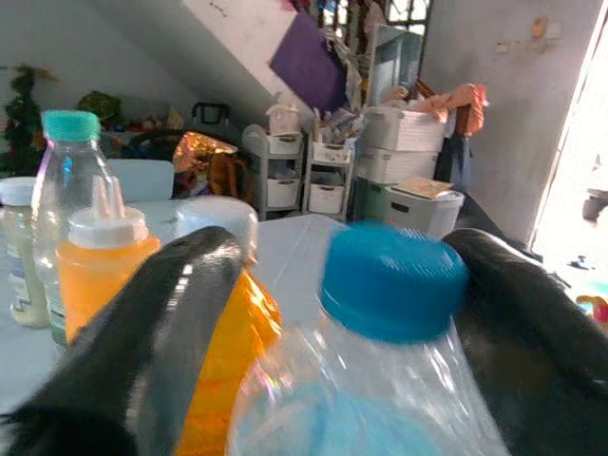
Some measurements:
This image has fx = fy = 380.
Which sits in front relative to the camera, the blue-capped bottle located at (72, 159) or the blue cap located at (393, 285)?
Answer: The blue cap
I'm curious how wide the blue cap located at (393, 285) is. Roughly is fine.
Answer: Roughly 3 centimetres
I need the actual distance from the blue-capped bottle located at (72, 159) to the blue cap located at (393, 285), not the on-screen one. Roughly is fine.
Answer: Roughly 24 centimetres
